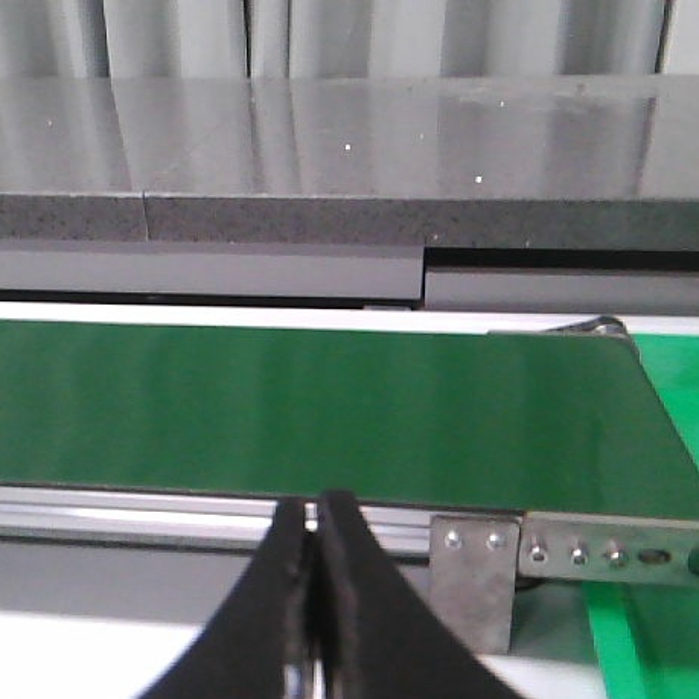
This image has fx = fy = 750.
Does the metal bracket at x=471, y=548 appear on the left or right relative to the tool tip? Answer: right
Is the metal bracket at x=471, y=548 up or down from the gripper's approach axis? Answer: down
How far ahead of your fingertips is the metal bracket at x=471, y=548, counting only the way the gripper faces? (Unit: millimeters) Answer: 148 millimetres
